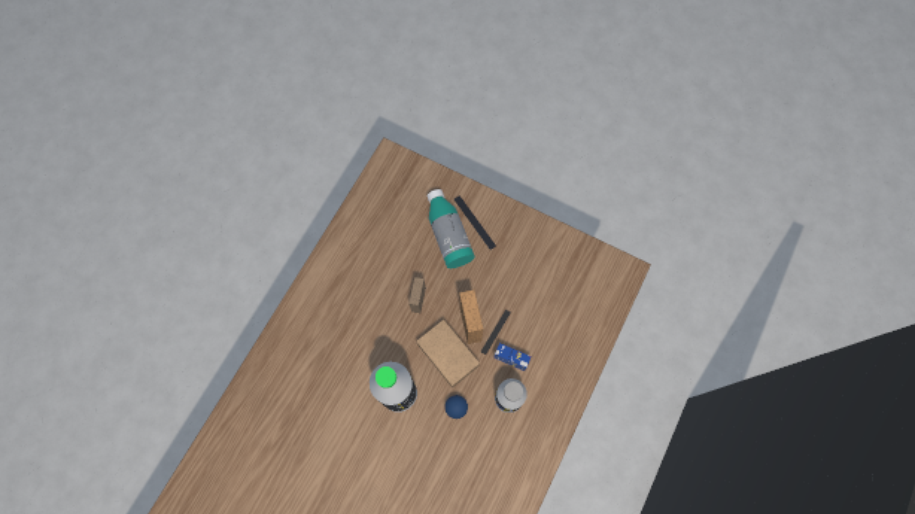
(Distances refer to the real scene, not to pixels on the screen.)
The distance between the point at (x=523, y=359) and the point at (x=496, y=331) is 3.1 inches.
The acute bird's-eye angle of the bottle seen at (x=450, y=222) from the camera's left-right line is 70 deg.
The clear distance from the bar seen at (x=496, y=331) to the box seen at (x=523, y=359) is 0.5 inches.
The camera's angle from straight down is 18 deg.
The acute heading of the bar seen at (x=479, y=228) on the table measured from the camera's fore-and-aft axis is 33 deg.
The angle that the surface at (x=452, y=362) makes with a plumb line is 90 deg.
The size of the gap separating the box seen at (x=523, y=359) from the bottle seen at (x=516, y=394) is 1.2 inches.
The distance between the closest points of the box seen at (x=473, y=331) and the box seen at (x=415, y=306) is 2.6 inches.
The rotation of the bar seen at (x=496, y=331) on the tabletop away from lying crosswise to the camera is 59 deg.
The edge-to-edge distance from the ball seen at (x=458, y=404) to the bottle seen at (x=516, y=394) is 1.9 inches.
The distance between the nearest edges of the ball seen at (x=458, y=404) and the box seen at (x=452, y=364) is 0.6 inches.
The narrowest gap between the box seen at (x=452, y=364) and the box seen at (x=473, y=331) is 0.3 inches.
